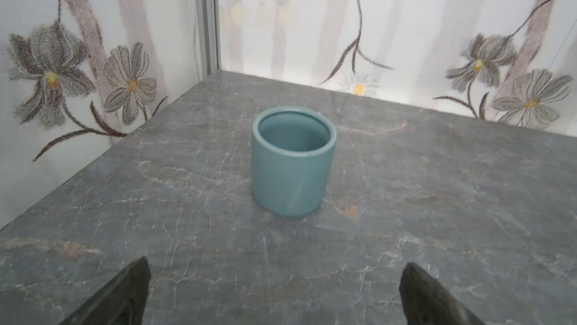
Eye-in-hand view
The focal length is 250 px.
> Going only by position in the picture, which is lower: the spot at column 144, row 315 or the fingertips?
the spot at column 144, row 315
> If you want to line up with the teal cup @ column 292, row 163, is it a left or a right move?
right
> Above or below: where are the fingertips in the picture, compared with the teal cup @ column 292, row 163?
below
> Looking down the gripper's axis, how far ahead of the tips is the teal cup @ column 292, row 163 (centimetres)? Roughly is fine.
10 centimetres
